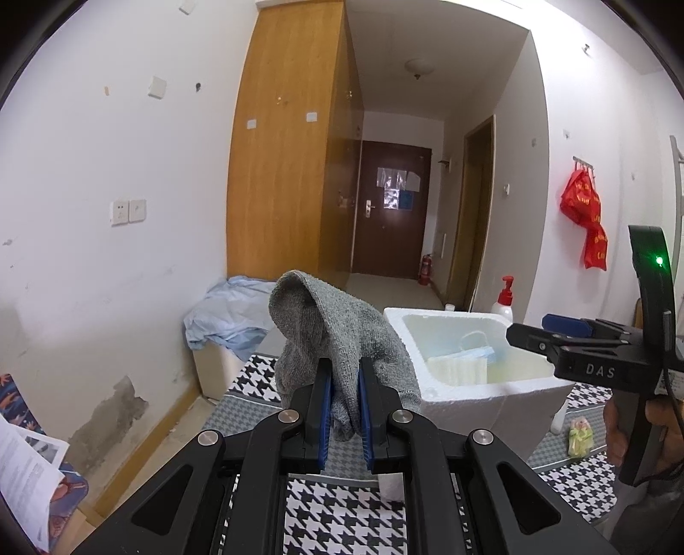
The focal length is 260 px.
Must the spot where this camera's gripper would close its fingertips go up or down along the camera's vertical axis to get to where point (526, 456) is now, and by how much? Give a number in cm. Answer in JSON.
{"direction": "down", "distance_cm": 14.9}

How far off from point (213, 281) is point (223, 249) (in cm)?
21.3

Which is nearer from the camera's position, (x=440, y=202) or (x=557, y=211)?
(x=557, y=211)

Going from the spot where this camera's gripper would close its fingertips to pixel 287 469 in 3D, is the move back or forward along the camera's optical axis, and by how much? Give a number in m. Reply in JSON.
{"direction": "back", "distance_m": 0.064}

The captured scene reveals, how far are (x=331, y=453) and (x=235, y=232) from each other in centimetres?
145.7

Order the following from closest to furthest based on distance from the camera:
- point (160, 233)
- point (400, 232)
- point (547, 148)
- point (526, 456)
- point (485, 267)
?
point (526, 456)
point (160, 233)
point (547, 148)
point (485, 267)
point (400, 232)

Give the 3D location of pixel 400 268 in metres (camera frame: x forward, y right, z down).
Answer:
(3.966, 0.868, -0.435)

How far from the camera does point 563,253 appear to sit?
3.779ft

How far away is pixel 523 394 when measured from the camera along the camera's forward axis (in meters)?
0.17

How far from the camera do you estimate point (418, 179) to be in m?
3.50

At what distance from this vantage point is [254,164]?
1.31 metres

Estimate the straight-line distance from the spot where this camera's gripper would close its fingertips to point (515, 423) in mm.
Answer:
178

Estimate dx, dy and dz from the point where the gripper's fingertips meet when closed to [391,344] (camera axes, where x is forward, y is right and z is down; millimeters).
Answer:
(7, 25, -9)

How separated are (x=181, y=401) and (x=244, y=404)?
1094 millimetres

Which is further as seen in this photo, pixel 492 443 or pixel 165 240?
pixel 165 240

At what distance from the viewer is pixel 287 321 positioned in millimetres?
131

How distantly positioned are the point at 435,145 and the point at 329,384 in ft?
13.64

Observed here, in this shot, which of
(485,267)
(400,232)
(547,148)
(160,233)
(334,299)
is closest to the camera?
(334,299)

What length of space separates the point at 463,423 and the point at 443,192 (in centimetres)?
369.9

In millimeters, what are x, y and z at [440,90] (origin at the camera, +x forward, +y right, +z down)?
(2156, 1100, -2350)

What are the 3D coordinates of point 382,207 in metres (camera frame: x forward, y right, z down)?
(3.700, 0.569, -1.319)

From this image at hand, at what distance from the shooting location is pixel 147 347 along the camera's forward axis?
87.7 cm

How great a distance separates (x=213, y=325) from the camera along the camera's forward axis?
1098 mm

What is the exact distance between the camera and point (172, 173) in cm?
87.9

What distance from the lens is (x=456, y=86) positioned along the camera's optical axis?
194.1cm

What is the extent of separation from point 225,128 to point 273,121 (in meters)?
0.29

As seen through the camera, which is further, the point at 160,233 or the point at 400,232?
the point at 400,232
